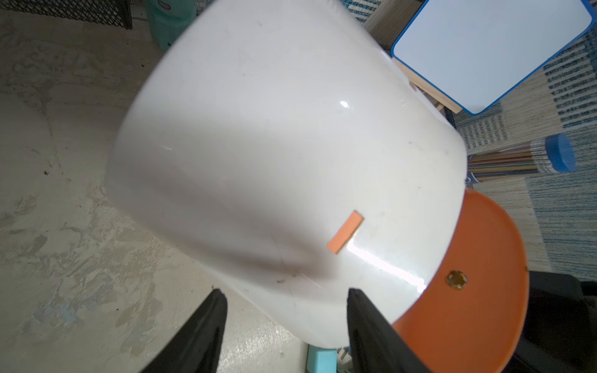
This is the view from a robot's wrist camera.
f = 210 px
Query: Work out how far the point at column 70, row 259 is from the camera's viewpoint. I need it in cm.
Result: Roughly 23.2 centimeters from the viewpoint.
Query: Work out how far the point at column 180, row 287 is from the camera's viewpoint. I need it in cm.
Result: Roughly 27.0 centimeters from the viewpoint.
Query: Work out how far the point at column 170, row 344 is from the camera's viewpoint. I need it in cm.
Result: Roughly 6.4 centimeters from the viewpoint.
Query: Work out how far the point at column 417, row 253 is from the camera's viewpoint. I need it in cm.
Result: Roughly 10.9 centimeters from the viewpoint.
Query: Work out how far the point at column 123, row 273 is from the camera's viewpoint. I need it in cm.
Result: Roughly 24.9 centimeters from the viewpoint.
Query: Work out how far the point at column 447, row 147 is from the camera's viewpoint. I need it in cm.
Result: Roughly 12.2 centimeters from the viewpoint.
